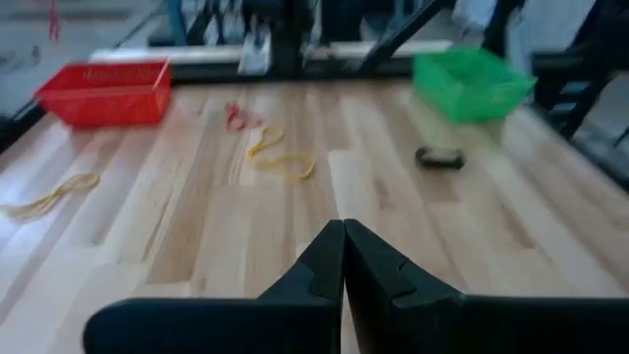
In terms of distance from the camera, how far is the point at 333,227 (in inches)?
3.88

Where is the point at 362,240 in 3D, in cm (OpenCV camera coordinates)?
(1.2, 1.6, 8.7)

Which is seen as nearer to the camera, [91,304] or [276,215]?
[91,304]

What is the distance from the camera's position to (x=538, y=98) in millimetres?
598

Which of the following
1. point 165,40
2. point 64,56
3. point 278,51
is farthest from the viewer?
point 64,56

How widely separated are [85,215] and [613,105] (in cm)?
303.9

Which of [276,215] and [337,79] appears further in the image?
[337,79]

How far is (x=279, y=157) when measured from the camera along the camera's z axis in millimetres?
392

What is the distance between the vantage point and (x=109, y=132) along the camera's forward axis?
1.418 ft

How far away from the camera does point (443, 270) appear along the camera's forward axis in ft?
0.890

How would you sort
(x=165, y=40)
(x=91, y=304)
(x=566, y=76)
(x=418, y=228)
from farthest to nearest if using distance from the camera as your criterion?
(x=165, y=40), (x=566, y=76), (x=418, y=228), (x=91, y=304)

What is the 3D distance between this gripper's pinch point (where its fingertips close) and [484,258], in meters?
0.226

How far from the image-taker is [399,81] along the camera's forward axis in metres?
0.557

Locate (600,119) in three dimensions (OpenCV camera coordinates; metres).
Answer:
(1.869, -0.397, 2.076)

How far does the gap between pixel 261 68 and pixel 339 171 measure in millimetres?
277

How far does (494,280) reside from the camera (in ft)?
0.866

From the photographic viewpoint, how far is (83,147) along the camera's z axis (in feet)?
1.332

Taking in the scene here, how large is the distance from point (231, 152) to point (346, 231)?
1.081 ft

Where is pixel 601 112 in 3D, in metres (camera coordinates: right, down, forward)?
(1.939, -0.456, 2.140)

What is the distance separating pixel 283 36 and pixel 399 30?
0.189 metres

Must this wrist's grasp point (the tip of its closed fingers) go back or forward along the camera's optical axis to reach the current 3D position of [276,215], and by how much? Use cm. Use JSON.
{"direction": "forward", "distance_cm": 21.0}

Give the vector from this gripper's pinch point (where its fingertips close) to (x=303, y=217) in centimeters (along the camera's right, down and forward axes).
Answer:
(-2.3, 1.9, 20.8)

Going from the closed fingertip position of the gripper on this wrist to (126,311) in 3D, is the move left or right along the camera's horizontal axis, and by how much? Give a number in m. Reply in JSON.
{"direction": "left", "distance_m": 0.031}

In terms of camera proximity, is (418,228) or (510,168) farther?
(510,168)

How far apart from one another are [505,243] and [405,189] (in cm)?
10.7

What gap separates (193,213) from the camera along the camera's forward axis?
1.054 feet

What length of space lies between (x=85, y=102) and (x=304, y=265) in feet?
1.528
